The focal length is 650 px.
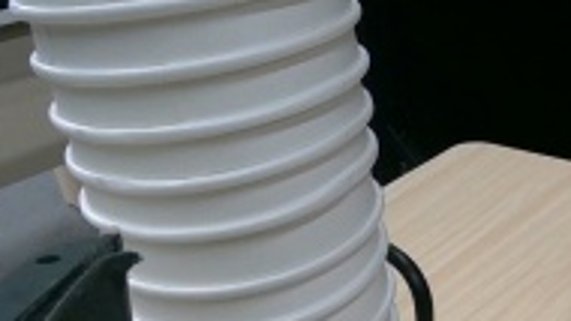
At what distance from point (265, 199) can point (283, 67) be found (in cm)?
3.2

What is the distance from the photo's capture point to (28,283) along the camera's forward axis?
81 millimetres

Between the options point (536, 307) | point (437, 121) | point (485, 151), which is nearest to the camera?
point (536, 307)

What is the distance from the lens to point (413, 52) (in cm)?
102.6

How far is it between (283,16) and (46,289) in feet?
0.300

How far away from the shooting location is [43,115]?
149.8 cm

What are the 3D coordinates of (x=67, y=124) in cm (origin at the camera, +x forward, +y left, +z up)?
(16.7, 5.2, 0.8)

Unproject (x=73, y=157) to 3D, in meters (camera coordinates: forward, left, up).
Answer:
(0.175, 0.053, 0.000)

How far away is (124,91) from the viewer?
15.4 cm

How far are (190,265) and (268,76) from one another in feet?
0.169

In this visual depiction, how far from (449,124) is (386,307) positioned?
33.51 inches

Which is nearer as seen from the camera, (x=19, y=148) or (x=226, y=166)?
(x=226, y=166)

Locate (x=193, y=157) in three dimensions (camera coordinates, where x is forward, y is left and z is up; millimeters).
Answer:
(156, 20, 0)

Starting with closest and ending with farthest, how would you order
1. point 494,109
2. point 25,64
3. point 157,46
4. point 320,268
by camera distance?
1. point 157,46
2. point 320,268
3. point 494,109
4. point 25,64

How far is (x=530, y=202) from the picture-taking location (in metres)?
0.488

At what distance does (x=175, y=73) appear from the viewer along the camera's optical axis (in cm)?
14.7

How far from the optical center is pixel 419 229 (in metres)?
0.484

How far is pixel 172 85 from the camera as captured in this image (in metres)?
0.150

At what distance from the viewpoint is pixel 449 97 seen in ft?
3.260

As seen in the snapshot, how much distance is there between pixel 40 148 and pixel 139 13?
1.453 m

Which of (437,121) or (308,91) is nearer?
(308,91)

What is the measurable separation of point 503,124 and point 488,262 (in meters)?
0.540
